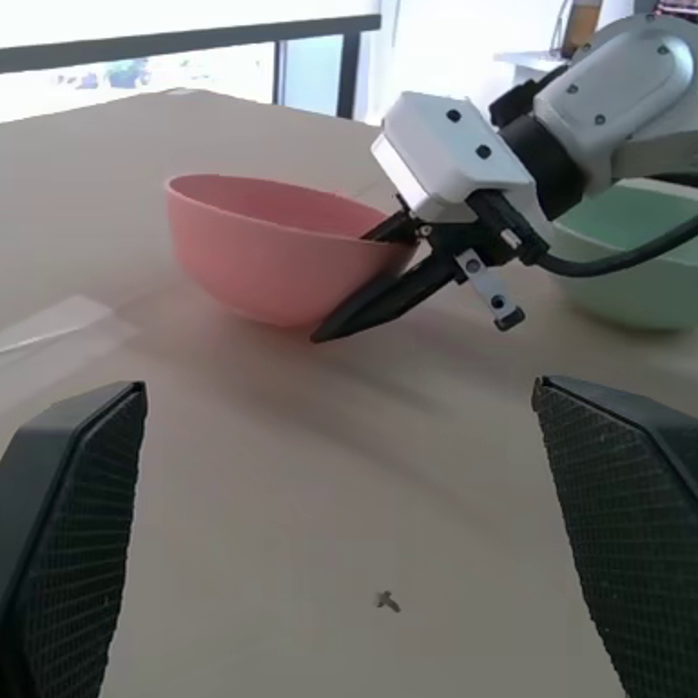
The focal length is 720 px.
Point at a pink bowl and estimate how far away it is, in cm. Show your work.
Pixel: (280, 251)
Endpoints: (172, 232), (376, 273)
Size in pixels = √((376 − 172)² + (273 − 232)²) = 208 px
Actual size ≈ 10.2 cm
Depth = focal length × actual size ÷ size in pixels = 720 × 10.2 ÷ 208 = 35.3 cm
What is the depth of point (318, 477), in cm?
29.4
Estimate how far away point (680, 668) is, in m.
0.068
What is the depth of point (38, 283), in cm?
44.2
